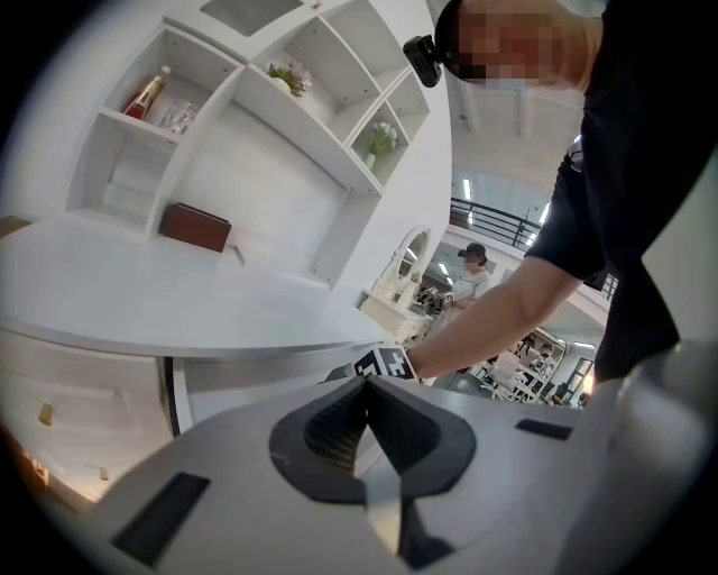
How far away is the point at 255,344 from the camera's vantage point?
228 millimetres

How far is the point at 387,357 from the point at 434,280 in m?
5.460

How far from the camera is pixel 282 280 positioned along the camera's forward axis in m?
0.564

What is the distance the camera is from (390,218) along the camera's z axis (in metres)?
1.238

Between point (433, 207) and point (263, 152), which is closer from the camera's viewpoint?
point (263, 152)

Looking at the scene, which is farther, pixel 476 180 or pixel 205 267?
pixel 476 180

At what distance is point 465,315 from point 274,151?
0.837 metres

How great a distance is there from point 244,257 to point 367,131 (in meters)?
0.760

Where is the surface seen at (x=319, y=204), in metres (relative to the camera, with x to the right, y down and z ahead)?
(-0.209, -0.423, 0.785)

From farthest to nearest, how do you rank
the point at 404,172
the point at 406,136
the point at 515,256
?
the point at 515,256 → the point at 404,172 → the point at 406,136

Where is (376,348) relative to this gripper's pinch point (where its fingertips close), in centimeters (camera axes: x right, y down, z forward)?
(1.3, 2.9, 11.8)

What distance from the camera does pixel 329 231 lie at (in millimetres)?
883

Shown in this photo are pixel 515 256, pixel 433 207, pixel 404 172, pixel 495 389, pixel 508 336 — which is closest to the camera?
pixel 508 336

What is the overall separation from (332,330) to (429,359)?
9.87 inches

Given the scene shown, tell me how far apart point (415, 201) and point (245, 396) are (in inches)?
65.55

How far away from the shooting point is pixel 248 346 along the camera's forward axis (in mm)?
216

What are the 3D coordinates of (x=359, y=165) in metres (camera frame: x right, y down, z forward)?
(-0.006, -0.478, 0.570)

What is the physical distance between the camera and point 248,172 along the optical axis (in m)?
0.500

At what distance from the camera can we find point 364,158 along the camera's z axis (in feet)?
2.242

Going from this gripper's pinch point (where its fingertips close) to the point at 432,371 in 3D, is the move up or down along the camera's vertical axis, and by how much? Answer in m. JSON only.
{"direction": "down", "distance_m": 0.089}

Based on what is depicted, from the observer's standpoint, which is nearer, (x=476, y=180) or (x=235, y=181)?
(x=235, y=181)

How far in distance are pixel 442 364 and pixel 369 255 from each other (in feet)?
3.534

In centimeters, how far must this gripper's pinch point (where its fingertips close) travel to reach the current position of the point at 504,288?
27.1

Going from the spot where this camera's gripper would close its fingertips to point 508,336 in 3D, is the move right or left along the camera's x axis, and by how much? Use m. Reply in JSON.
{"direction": "right", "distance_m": 0.235}

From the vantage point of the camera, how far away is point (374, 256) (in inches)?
51.56

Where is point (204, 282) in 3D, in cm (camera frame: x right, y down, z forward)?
(-32.5, -1.4, 27.9)

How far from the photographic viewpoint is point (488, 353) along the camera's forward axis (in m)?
0.238
